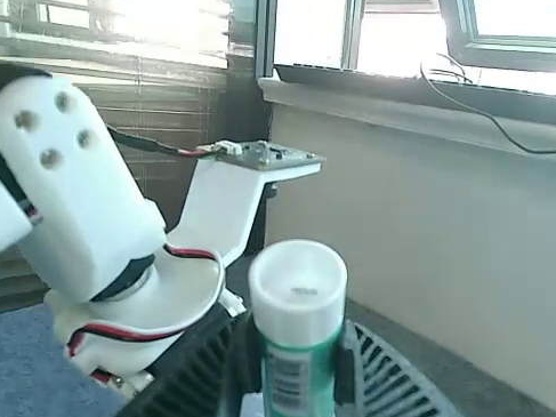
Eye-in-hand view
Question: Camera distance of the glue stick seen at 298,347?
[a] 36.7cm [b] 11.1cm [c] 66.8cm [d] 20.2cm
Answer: [b]

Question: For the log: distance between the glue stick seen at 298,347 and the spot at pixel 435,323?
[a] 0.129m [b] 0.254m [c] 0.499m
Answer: [c]

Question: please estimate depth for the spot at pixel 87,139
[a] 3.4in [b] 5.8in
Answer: [b]

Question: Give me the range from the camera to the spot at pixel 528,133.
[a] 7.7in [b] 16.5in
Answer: [b]

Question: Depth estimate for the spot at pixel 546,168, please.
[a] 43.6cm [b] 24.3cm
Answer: [a]

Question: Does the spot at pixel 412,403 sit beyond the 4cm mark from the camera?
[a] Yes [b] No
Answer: [a]

